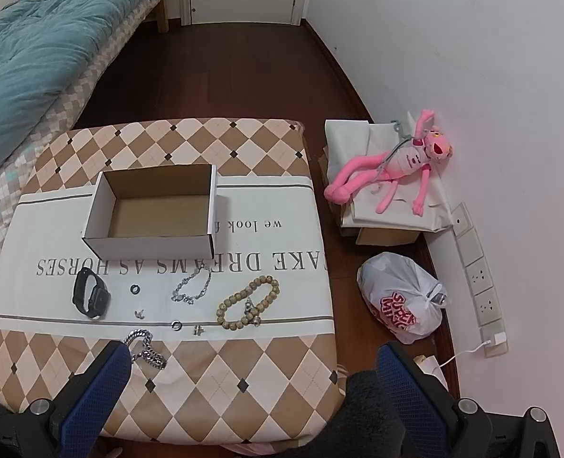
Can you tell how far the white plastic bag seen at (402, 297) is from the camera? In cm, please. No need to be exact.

Roughly 73 cm.

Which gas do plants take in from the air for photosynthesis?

Carbon dioxide

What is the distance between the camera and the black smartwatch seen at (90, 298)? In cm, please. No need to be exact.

Roughly 32 cm.

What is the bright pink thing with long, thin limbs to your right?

A plush toy

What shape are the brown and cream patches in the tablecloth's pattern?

Diamonds

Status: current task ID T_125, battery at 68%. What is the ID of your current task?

The current task ID is T_125.

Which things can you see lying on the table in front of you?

Open box, black wristband, bracelets, rings and small trinkets

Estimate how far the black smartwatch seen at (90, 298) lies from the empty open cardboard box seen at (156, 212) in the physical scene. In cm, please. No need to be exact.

Roughly 17 cm.

